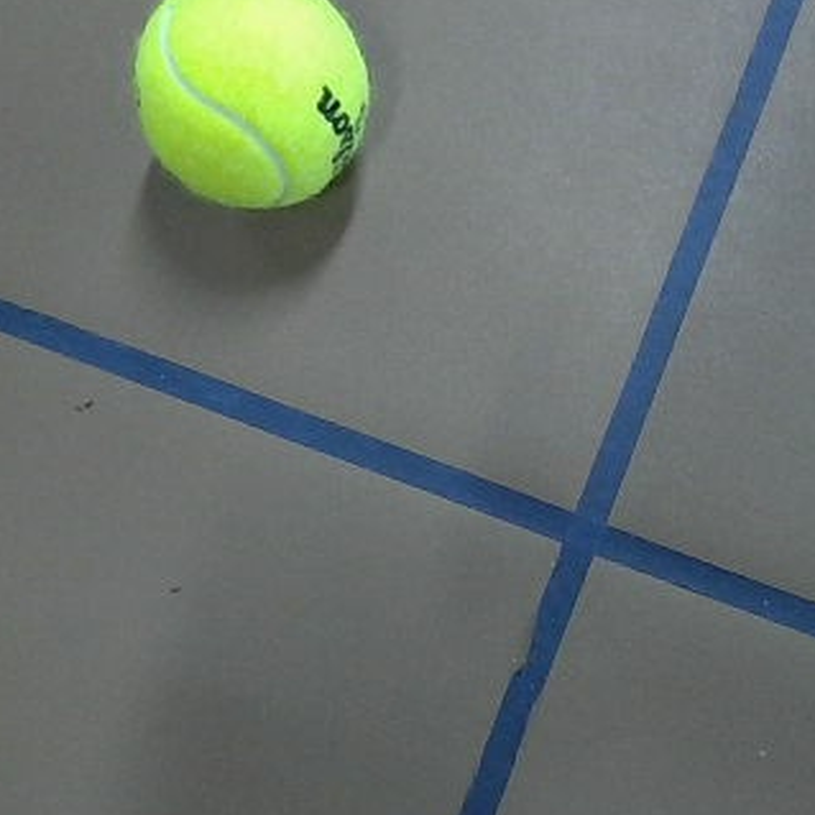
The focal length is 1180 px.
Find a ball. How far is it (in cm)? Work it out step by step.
Location: (251, 67)
Opposite edges: (136, 86), (369, 86)
Apparent size = 369 - 136 = 233 px
Physical size: about 6.4 cm
Depth = focal length * physical size / apparent size = 1180 * 6.4 / 233 = 32.4 cm
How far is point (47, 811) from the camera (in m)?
0.34
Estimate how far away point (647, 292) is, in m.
0.37
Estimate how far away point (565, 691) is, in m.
0.35
